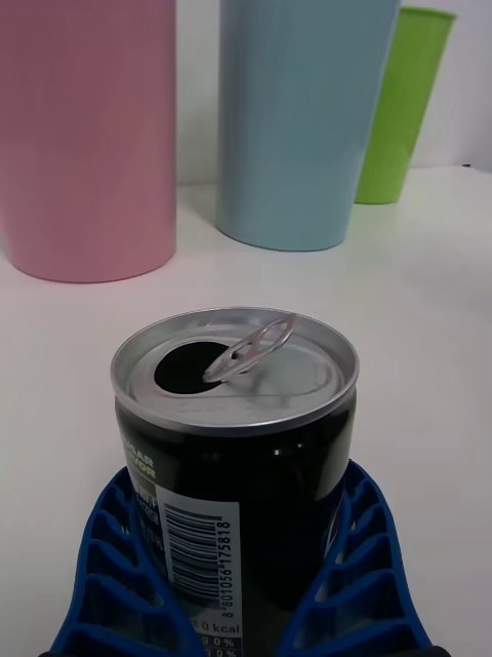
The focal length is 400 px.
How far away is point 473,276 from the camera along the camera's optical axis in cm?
39.2

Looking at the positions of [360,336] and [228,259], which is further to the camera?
[228,259]

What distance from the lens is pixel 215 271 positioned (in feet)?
1.21

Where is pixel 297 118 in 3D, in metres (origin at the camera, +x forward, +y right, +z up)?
(0.348, 0.046, 0.184)

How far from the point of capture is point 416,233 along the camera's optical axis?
1.607 feet

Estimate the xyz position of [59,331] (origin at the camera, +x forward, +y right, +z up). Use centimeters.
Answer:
(27.5, -12.7, 0.0)

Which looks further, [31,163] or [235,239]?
[235,239]

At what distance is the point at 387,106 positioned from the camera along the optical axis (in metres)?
0.50

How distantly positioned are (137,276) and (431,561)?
11.36 inches

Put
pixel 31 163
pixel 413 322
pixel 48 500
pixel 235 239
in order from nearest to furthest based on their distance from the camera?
pixel 48 500, pixel 31 163, pixel 413 322, pixel 235 239

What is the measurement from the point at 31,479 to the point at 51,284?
0.19 meters

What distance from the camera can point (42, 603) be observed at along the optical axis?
0.14 meters

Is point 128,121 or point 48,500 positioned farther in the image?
point 128,121

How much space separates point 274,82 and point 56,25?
173mm

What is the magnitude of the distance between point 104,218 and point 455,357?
27.4cm

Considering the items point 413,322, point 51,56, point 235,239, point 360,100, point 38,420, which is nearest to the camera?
point 38,420

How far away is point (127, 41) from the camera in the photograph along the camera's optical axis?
25.3cm

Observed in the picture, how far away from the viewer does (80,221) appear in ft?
0.99

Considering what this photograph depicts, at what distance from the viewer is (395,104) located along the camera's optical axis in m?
0.50

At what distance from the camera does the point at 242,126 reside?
0.37 m

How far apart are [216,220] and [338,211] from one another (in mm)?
138

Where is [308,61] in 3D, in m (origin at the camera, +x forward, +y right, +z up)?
(0.323, 0.051, 0.218)

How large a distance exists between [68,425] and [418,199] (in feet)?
1.99
